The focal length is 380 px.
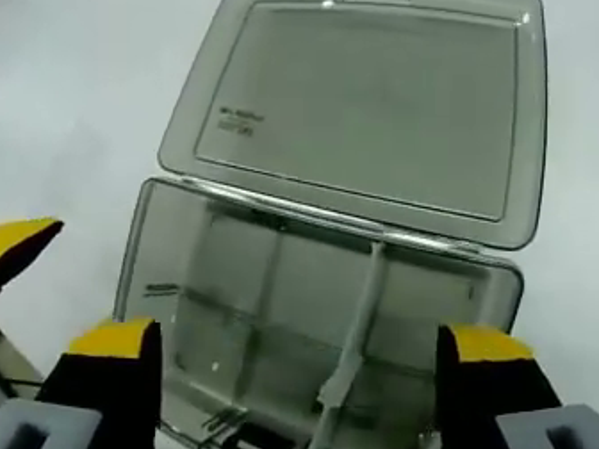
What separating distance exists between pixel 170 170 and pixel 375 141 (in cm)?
9.2

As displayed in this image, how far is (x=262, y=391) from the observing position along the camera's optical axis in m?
0.18

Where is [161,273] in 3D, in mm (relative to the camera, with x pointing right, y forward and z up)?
(-70, 184, -27)

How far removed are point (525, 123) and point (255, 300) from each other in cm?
14.7

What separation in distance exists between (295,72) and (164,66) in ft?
0.37

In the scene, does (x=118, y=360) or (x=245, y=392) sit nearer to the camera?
(x=118, y=360)

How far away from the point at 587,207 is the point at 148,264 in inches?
8.21

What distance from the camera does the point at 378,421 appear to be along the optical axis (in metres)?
0.16

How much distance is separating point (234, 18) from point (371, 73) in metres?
0.08

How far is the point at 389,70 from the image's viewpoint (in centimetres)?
14.9

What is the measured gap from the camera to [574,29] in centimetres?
13.9

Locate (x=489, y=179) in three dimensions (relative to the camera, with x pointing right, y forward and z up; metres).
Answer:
(0.071, 0.129, 0.015)

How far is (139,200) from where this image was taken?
0.16m

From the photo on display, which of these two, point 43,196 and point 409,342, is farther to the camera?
point 43,196

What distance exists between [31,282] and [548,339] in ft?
1.18

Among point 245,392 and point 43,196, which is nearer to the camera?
point 245,392

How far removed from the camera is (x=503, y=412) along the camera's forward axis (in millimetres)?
71

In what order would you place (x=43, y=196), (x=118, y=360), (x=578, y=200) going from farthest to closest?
(x=43, y=196)
(x=578, y=200)
(x=118, y=360)

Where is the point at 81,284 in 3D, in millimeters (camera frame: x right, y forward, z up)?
(-154, 236, -48)

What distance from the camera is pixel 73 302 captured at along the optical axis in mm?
238

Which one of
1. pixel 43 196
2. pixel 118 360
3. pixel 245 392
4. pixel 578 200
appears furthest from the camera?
pixel 43 196

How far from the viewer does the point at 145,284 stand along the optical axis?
17.4 cm

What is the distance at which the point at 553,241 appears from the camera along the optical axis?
0.14 m
